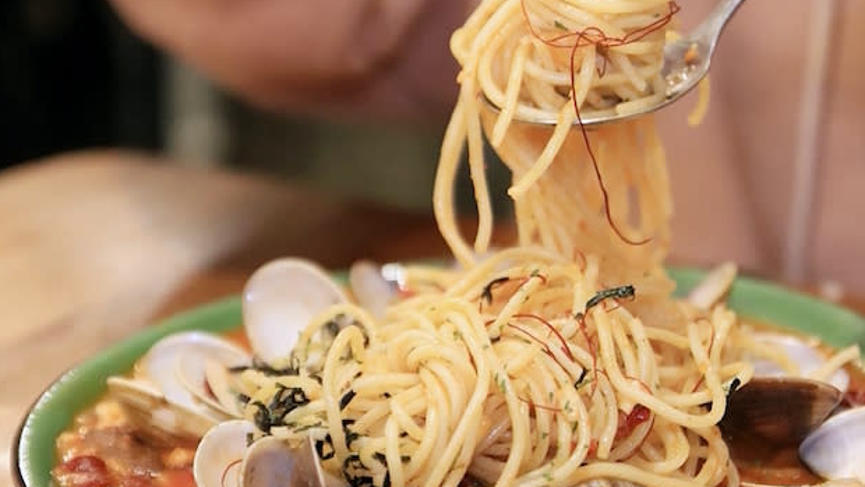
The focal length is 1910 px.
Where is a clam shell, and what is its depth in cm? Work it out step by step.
Position in the image: (158, 412)
Edges: (108, 387), (202, 434)
Size in the image = sqrt((202 - 108)**2 + (434 - 387)**2) = 105 px
True size ~ 2.4 cm
Depth = focal length * true size / size in the image = 1910 * 2.4 / 105 = 43.7 cm
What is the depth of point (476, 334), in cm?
43.9
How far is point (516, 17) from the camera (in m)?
0.458
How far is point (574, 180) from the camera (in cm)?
47.2
